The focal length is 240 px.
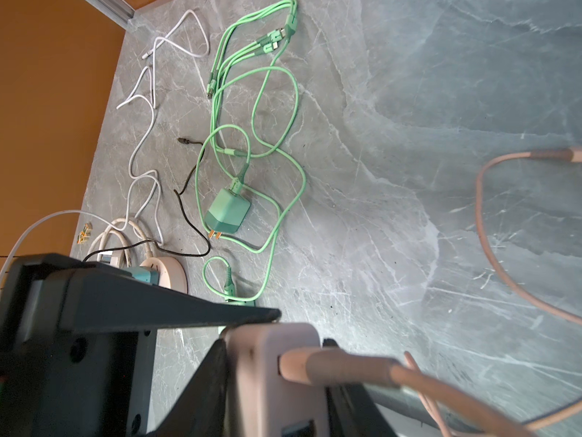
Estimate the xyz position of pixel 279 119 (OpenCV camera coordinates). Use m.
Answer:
(-0.016, -0.120, 0.313)

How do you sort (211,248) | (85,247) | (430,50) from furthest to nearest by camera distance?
(85,247) > (211,248) > (430,50)

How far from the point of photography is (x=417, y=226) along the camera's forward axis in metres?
0.226

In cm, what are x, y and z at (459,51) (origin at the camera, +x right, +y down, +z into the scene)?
(15.1, -13.9, 22.7)

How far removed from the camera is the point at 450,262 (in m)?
0.211

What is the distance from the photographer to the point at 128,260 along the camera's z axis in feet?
1.413

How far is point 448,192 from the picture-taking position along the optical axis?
0.218m

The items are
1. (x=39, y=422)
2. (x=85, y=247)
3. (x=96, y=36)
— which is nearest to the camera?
(x=39, y=422)

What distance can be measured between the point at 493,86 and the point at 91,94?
79.5 cm

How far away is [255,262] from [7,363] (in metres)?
0.233

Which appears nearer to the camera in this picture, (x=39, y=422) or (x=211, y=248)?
(x=39, y=422)

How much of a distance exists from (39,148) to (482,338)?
837mm

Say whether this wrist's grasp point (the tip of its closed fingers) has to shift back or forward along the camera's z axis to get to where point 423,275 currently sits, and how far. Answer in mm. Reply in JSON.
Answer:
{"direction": "forward", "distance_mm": 123}

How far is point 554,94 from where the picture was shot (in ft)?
0.636

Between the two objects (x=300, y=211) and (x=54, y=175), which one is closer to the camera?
(x=300, y=211)

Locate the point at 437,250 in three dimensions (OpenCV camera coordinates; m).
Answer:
(0.123, 0.025, 0.217)

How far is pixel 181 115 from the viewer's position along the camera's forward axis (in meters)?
0.418

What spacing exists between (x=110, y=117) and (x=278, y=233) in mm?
553

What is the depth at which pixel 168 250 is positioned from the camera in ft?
1.279

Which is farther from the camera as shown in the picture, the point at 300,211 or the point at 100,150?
the point at 100,150

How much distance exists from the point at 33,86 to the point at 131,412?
0.726 metres

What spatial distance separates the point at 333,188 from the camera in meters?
0.267

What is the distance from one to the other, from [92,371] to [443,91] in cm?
30.4

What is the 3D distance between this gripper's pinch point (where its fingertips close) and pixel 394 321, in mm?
165

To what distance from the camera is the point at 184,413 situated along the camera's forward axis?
0.061m

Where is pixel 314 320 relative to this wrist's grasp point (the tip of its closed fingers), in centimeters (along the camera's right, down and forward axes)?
(2.9, 5.0, 16.3)

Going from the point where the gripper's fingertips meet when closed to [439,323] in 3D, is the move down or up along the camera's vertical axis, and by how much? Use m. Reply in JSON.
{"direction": "down", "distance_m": 0.031}
